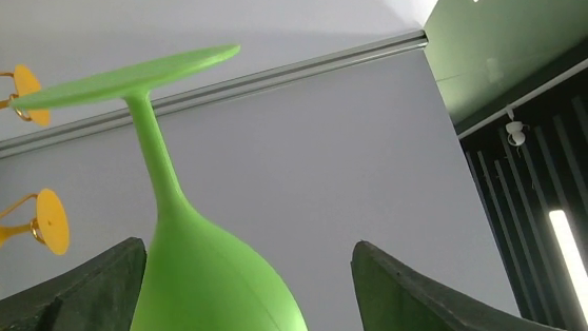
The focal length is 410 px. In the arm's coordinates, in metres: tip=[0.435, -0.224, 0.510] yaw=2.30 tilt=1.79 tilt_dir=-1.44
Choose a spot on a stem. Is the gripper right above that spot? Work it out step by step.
Stem: at (170, 196)
Spot straight below the gripper: (202, 258)
Gap right in the image ≈ -0.025 m
Gap up in the image ≈ 0.004 m
Image right, in the arm's axes = (cos(yaw), sin(yaw)) = (cos(2.30), sin(2.30)) = (-0.666, 0.746)
Image up, in the arm's axes = (-sin(yaw), cos(yaw)) = (-0.746, -0.666)
Move = gap right × image right + gap up × image up = -0.025 × (-0.666, 0.746) + 0.004 × (-0.746, -0.666) = (0.014, -0.021) m
New position = tip + move = (0.435, -0.224) + (0.014, -0.021) = (0.449, -0.245) m
Distance to move = √(0.014² + (-0.021)²) = 0.025 m
Lined up (within 0.02 m)? 0.025 ≥ 0.02, so no
